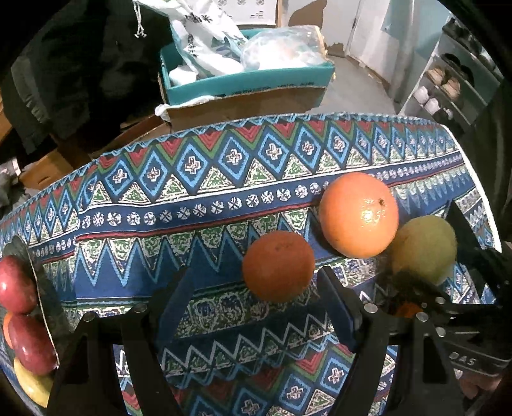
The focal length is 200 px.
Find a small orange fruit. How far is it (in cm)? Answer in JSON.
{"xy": [278, 265], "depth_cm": 10.6}
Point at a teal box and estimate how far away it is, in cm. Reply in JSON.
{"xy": [224, 85], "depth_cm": 27.8}
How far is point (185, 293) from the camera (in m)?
0.094
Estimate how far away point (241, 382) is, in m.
0.104
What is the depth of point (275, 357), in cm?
11.7
